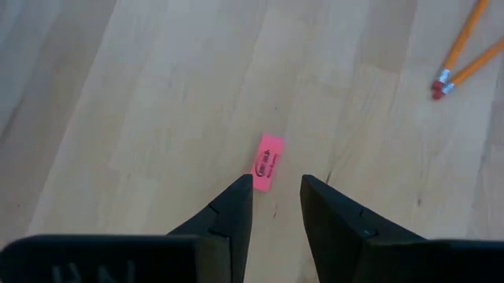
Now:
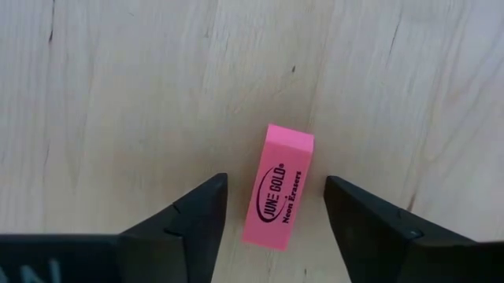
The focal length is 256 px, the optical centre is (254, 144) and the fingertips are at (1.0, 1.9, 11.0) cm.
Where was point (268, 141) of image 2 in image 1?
[263, 140]
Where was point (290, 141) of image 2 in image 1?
[273, 139]
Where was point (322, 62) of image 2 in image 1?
[288, 106]
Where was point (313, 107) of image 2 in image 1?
[285, 125]
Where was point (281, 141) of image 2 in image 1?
[268, 140]
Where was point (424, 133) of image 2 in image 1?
[334, 142]
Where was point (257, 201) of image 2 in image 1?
[255, 166]
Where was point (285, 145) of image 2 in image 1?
[270, 142]
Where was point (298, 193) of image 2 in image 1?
[275, 164]
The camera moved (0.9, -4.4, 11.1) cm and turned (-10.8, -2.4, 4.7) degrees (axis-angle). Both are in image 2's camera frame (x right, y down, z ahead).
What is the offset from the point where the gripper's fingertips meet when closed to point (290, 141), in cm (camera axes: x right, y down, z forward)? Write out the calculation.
Match in image 1: (273, 139)
Lens distortion: small
Corrected for the turn = (273, 139) rotated by (10.8, 2.4, -4.7) degrees = (282, 88)
Disparity in y = 88 - 141 = -53 px
Pixels from centre = 88 - 144 = -56 px
Depth = (focal length * move down - pixels from centre * move ahead) / disparity = (256 * (-4.4) - (-56) * 11.1) / (-53) = (-1126.4 - (-621.6)) / (-53) = -504.8 / (-53) = 9.5 cm
Right of the camera = (x - centre x) * depth / focal length = (290 - 254) * 9.5 / 256 = 1.3 cm
Down from the camera = (y - centre y) * depth / focal length = (141 - 144) * 9.5 / 256 = -0.1 cm
From the fingertips = (right, down, depth) - fingertips = (1.3, -0.1, 9.5) - (1.0, 1.9, 11.0) = (0.3, -2.0, -1.5) cm
Between the fingers? no
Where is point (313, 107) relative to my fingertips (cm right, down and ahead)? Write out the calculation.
Match in image 1: (285, 125)
Lens distortion: small
Corrected for the turn = (285, 125) rotated by (10.8, 2.4, -4.7) degrees = (293, 72)
Disparity in y = 72 - 107 = -35 px
Pixels from centre = 72 - 144 = -72 px
Depth = (focal length * move down - pixels from centre * move ahead) / disparity = (256 * (-4.4) - (-72) * 11.1) / (-35) = (-1126.4 - (-799.2)) / (-35) = -327.2 / (-35) = 9.3 cm
Right of the camera = (x - centre x) * depth / focal length = (313 - 254) * 9.3 / 256 = 2.1 cm
Down from the camera = (y - centre y) * depth / focal length = (107 - 144) * 9.3 / 256 = -1.3 cm
From the fingertips = (right, down, depth) - fingertips = (2.1, -1.3, 9.3) - (1.0, 1.9, 11.0) = (1.1, -3.2, -1.7) cm
Between the fingers? no
